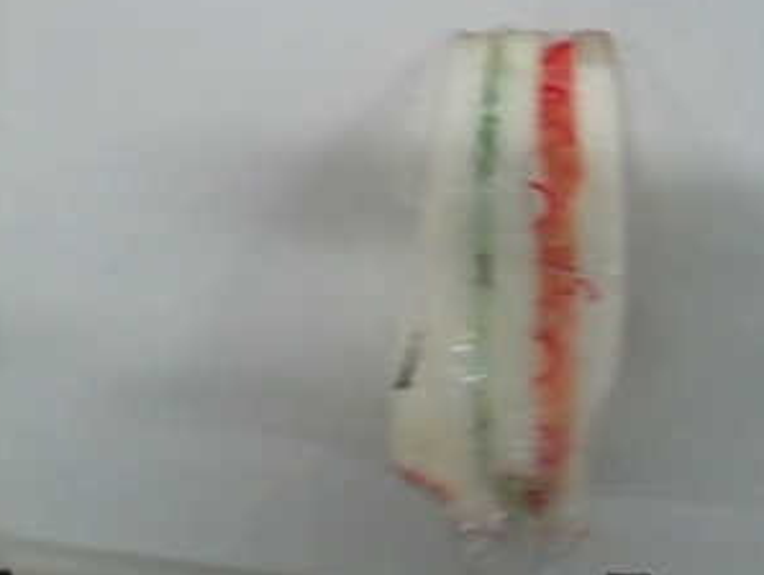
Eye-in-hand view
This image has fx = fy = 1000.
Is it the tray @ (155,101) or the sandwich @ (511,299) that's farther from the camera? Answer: The tray
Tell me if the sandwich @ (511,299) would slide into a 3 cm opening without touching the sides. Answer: No
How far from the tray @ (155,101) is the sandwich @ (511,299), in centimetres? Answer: Approx. 13 cm
